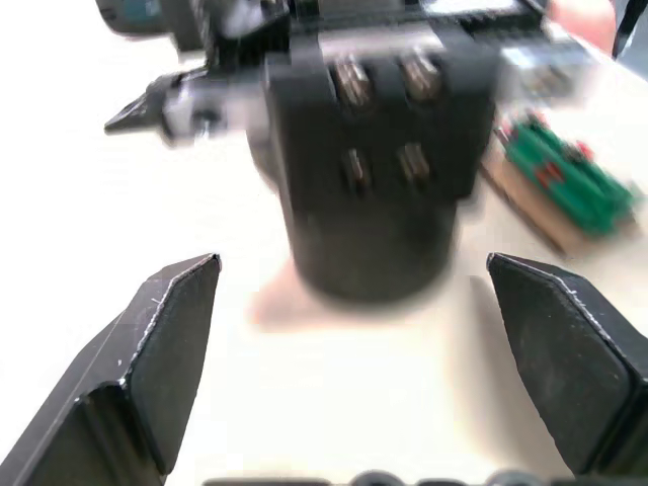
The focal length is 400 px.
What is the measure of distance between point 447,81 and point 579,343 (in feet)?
0.158

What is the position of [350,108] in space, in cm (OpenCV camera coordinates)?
(0.4, -2.1, 6.5)

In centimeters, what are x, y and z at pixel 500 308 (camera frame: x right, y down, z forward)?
(4.4, 1.7, 10.0)

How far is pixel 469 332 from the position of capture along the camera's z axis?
0.099m

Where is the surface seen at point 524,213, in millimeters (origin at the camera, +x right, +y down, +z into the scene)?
(63, -9, 126)

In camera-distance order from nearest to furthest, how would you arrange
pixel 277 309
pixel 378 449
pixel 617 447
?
pixel 617 447 < pixel 378 449 < pixel 277 309

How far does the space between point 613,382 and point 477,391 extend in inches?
1.25

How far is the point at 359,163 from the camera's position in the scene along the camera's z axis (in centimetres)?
7.0

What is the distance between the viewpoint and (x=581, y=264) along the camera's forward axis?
111 mm

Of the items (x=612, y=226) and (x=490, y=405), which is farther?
(x=612, y=226)

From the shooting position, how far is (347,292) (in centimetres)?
10.3

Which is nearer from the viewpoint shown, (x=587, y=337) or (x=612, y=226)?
(x=587, y=337)

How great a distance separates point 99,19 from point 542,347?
399 mm

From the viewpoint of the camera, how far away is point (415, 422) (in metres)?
0.084

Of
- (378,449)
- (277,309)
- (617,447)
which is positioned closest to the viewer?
(617,447)

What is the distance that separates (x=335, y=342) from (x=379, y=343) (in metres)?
0.011

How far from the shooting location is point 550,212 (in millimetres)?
125

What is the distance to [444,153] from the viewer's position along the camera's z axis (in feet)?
0.234

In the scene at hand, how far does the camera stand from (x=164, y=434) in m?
0.068

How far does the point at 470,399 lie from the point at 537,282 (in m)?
0.029

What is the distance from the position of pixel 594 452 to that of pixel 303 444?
5.2 centimetres

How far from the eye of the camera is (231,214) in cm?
13.8
